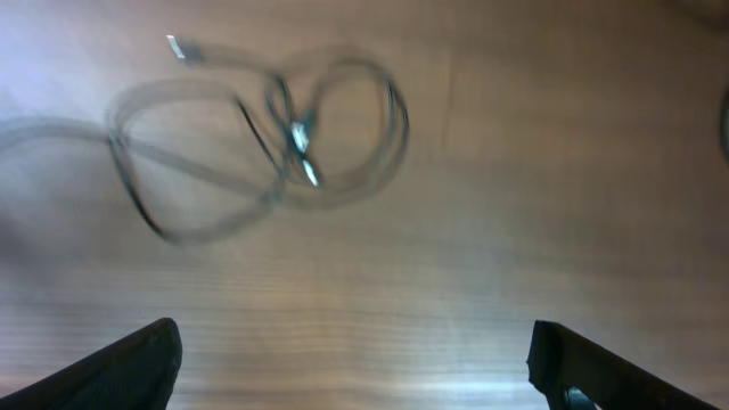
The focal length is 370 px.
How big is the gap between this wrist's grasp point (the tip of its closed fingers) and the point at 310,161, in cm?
25.9

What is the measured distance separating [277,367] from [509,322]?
234mm

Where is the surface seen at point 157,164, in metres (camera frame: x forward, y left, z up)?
(0.319, 0.176, 0.034)

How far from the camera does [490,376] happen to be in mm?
374

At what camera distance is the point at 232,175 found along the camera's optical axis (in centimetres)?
32.9

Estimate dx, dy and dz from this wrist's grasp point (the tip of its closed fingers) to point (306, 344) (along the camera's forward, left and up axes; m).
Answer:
(0.250, 0.050, -0.096)

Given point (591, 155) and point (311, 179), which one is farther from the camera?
point (591, 155)

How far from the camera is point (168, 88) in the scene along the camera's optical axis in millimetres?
318

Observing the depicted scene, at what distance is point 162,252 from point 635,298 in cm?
48.1

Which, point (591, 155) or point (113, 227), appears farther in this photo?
point (591, 155)

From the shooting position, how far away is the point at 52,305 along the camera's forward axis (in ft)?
1.019

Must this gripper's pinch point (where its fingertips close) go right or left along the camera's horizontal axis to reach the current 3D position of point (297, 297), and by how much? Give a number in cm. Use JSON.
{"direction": "left", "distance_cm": 5.8}

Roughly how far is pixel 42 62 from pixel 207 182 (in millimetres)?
163

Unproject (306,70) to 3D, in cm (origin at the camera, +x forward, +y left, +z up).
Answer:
(33.5, 4.9, 12.2)

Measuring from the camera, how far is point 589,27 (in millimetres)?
375

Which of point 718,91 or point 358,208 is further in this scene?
point 718,91

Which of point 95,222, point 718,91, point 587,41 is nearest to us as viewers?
point 95,222

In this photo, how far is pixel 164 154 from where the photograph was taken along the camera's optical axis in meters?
0.319

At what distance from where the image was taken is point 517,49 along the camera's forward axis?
364 millimetres

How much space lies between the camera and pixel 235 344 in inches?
13.17

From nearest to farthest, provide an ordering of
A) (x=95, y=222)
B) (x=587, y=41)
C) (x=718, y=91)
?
1. (x=95, y=222)
2. (x=587, y=41)
3. (x=718, y=91)

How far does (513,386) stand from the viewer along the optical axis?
379mm

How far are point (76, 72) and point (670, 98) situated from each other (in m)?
0.577

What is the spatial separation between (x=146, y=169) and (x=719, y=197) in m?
0.591

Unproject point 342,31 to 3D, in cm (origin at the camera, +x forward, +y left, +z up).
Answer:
(33.8, 1.7, 15.9)

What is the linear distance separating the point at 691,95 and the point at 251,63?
18.17 inches

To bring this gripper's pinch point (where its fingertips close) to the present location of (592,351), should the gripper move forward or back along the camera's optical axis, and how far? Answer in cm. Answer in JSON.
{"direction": "back", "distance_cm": 2.0}
